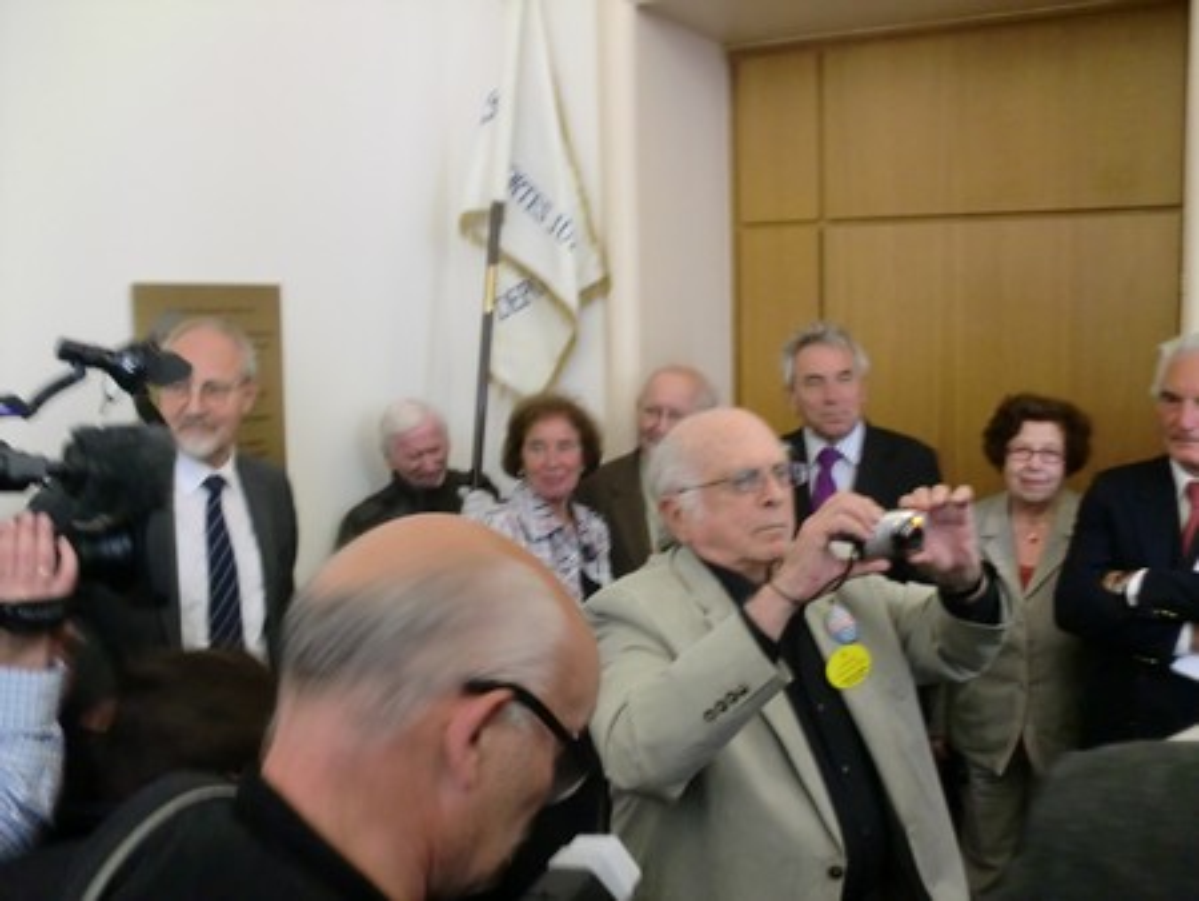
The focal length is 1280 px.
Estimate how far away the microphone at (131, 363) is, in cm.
203.6
